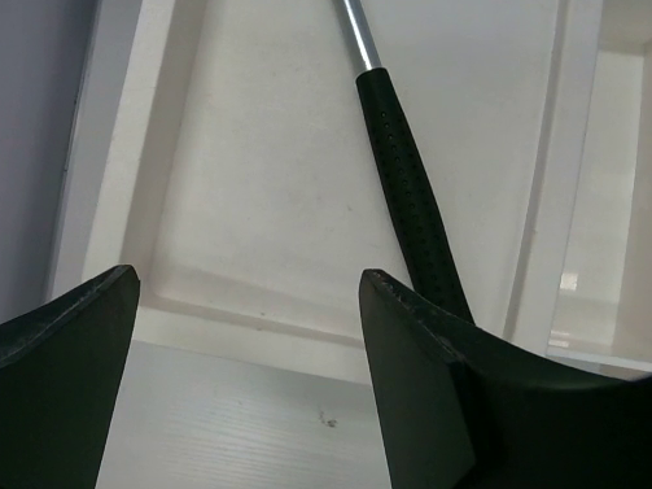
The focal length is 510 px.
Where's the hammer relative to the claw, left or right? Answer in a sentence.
For the hammer, it's right.
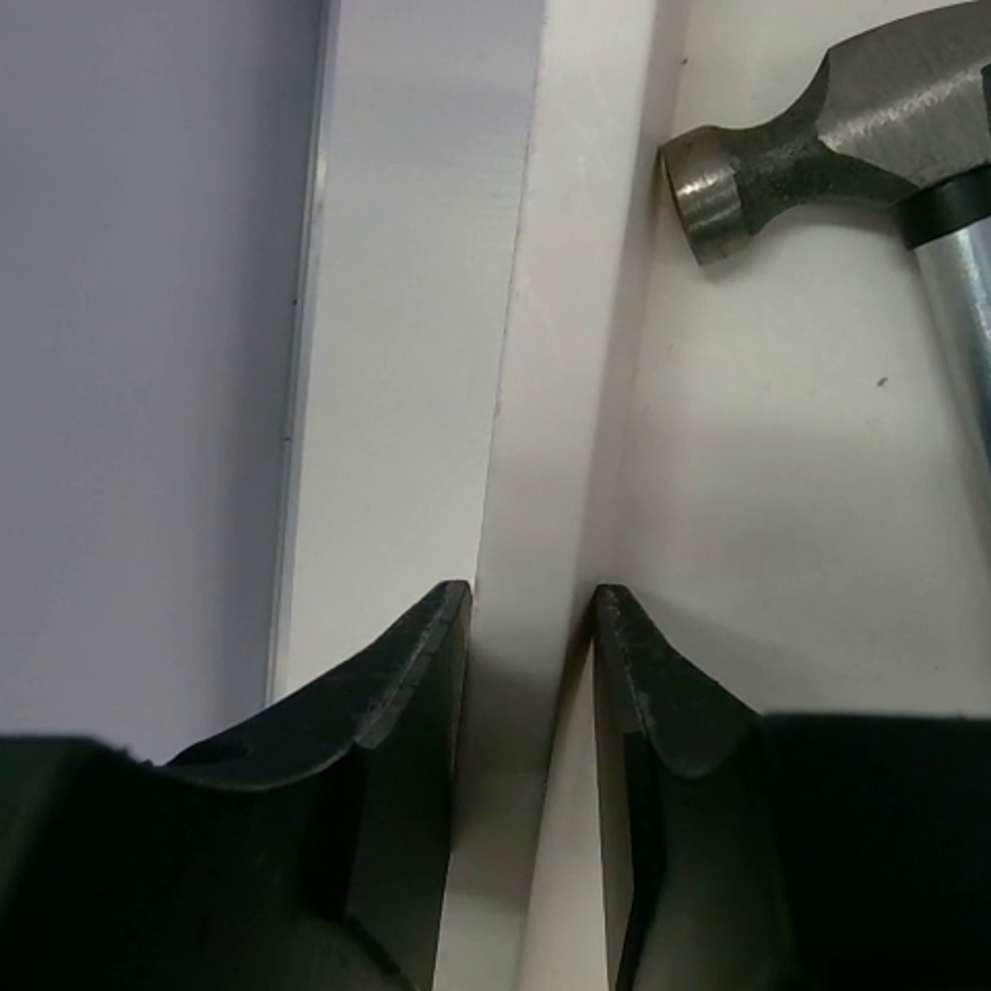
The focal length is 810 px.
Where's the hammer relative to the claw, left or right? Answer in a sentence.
For the hammer, it's right.
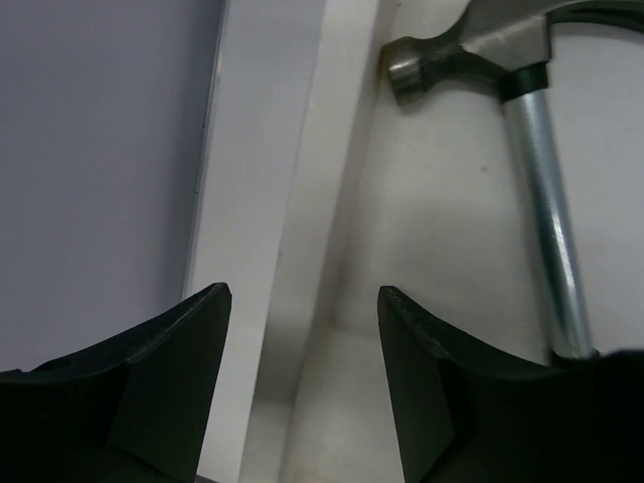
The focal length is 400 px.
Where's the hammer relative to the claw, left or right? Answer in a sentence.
For the hammer, it's right.
